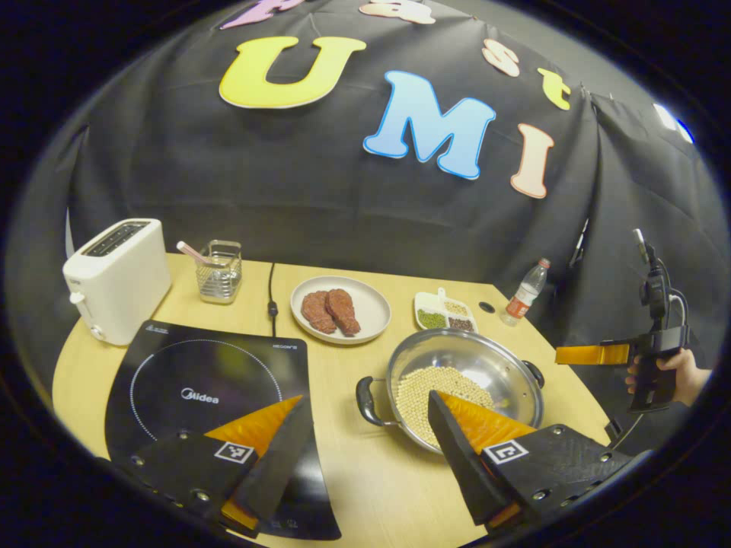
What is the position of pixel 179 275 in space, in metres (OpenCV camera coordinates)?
(-0.411, 0.002, 0.422)

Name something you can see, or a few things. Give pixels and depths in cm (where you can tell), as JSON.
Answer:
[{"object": "small basket", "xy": [220, 270], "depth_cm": 37.5}, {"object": "white toaster", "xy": [116, 278]}]

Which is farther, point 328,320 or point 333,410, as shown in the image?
point 328,320

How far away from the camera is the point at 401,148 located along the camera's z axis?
19.44 inches

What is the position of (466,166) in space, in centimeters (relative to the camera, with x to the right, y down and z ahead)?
(26.3, -32.3, 54.3)

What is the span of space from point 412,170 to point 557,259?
0.766m

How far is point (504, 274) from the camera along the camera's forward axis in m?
0.785

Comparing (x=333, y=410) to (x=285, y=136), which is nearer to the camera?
(x=333, y=410)

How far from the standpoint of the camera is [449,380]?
1.209 feet

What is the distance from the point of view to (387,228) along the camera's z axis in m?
0.597

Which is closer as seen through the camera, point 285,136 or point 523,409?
point 523,409

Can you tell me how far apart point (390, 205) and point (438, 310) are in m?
0.313

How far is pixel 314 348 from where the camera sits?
15.18 inches

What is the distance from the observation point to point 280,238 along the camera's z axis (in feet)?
1.804

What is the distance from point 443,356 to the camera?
15.77 inches

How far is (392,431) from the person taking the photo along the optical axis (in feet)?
0.908

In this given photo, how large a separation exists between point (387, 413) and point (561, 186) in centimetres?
98.0

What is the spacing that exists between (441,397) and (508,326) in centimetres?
62.2
